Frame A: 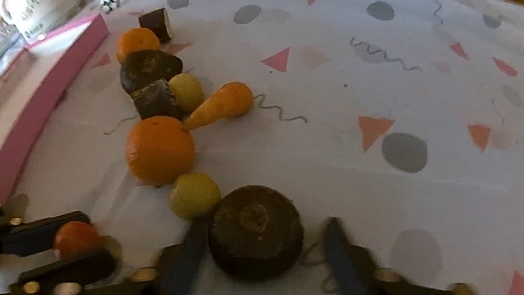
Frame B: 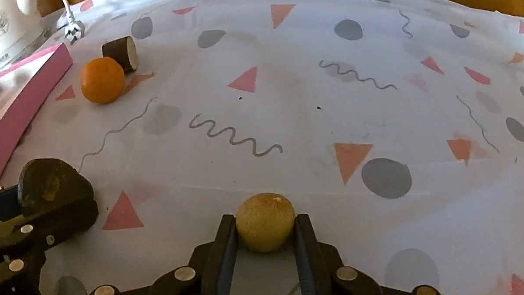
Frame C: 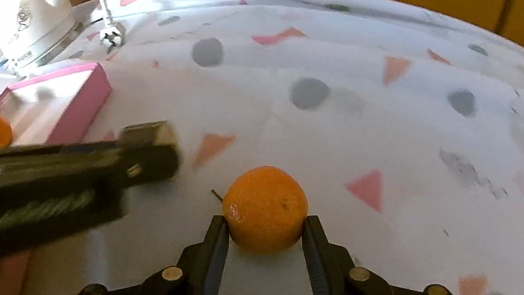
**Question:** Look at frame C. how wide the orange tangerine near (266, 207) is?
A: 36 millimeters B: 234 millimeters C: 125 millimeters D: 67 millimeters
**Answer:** A: 36 millimeters

